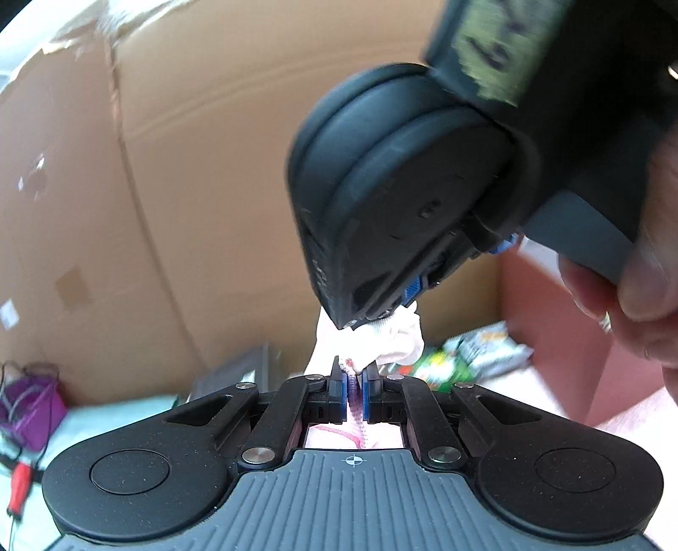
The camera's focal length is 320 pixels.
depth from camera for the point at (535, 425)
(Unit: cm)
Approximately 6.4 centimetres.
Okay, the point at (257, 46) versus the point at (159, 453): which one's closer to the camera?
The point at (159, 453).
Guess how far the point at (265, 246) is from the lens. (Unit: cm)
Approximately 33.4 centimetres.
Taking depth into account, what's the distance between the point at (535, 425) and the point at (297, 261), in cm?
Approximately 30.1 centimetres.
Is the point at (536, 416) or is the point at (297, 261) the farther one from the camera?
The point at (297, 261).
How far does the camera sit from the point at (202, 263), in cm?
Approximately 33.2 centimetres.
